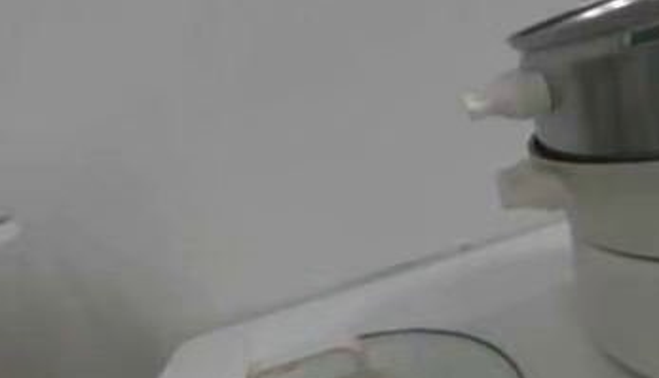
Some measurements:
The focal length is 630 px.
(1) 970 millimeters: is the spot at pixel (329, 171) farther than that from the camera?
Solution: No.
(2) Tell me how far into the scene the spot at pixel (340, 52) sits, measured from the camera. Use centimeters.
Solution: 69.6 centimeters.
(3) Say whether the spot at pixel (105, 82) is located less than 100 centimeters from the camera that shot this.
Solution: Yes.
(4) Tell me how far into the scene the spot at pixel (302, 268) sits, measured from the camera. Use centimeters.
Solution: 74.1 centimeters.
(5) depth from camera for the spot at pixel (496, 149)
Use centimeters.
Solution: 70.4 centimeters.
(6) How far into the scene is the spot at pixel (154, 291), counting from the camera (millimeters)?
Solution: 757 millimeters.
